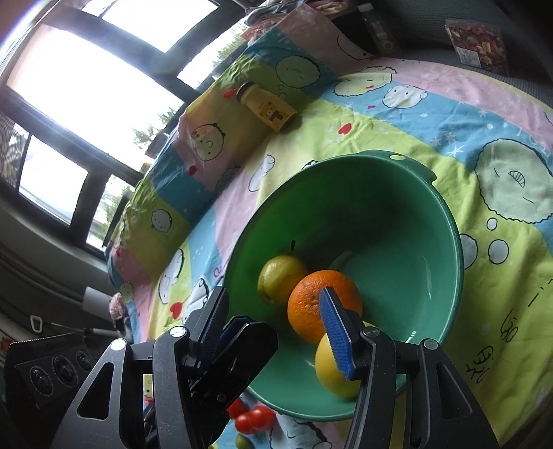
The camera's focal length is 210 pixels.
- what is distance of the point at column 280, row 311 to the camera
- Around 0.220 m.
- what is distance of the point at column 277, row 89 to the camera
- Around 0.425 m.
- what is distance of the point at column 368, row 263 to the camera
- Around 0.184 m.
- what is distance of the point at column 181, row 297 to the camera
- Around 0.427 m.
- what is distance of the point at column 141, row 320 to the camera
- Around 0.559 m.
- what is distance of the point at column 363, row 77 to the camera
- Around 0.336 m.
